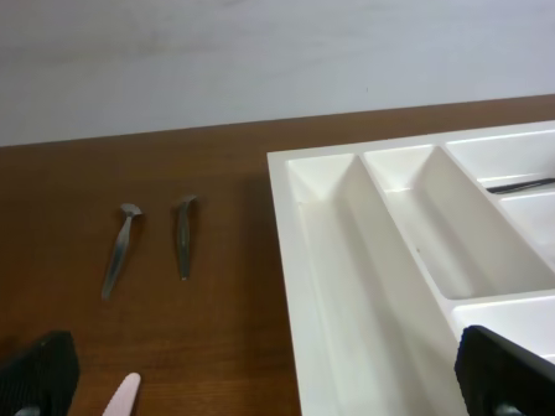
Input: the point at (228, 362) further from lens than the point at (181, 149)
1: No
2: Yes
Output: 1
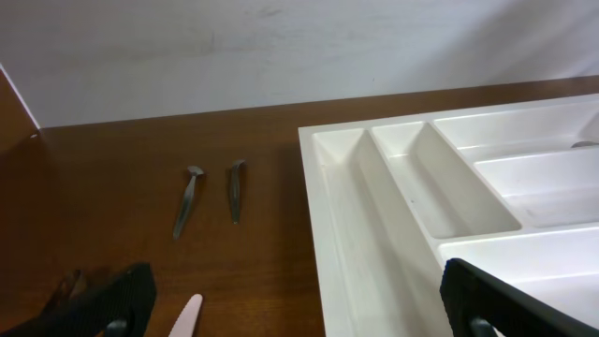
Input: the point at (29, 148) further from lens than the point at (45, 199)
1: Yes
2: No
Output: 1
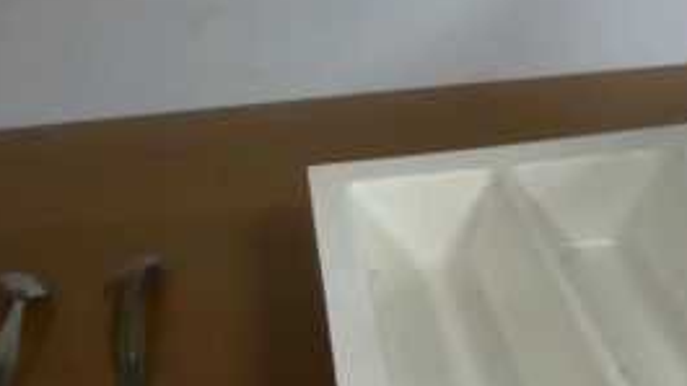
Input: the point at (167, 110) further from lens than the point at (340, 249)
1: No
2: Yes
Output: 2
